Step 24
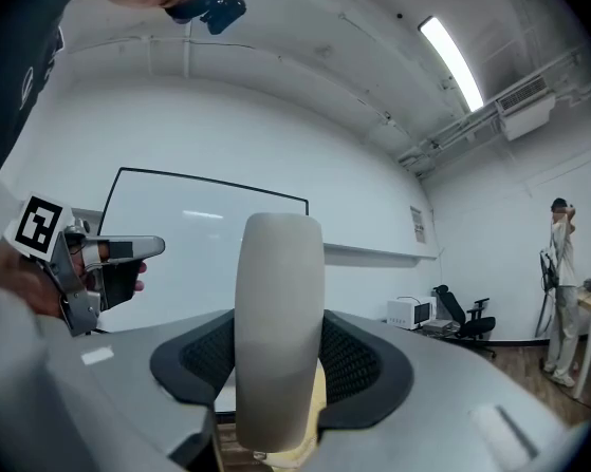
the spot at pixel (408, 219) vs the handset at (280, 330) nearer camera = the handset at (280, 330)
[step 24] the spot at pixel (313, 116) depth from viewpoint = 1.73 m
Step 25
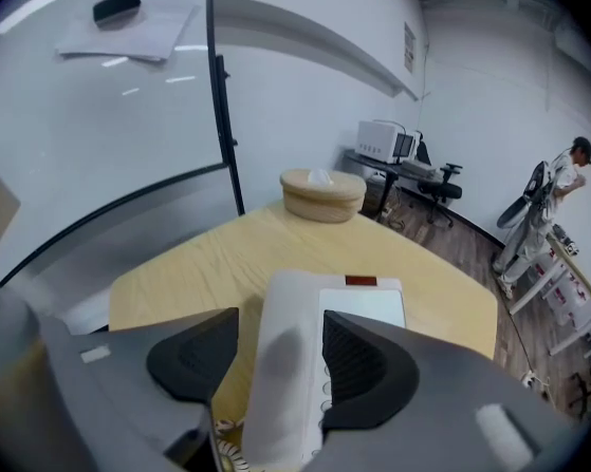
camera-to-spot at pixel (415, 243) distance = 0.33 m
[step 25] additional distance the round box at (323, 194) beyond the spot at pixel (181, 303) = 0.11 m
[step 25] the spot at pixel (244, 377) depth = 0.15 m
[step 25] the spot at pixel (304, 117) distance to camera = 0.88 m
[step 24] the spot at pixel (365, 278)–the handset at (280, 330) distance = 1.77 m
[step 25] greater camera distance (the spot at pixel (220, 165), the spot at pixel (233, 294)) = the spot at pixel (220, 165)
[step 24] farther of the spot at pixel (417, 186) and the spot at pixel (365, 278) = the spot at pixel (417, 186)
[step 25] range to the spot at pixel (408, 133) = 0.89 m
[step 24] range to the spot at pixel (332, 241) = 1.30 m
